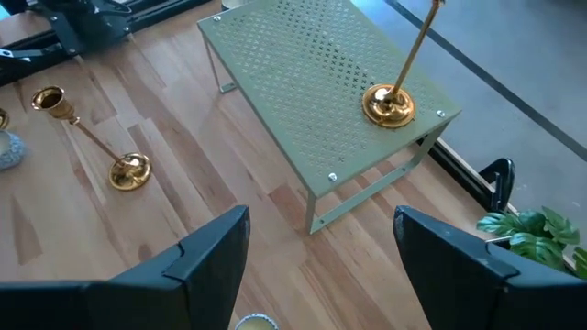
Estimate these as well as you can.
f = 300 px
the potted plant located at (x=538, y=233) lateral displacement relative to the gripper (m) = 0.276 right
the potted plant located at (x=538, y=233) up/down offset (gripper frame) (m) = 0.144 down
forward fingertip travel left to the potted plant located at (x=538, y=233) (m) = 0.206
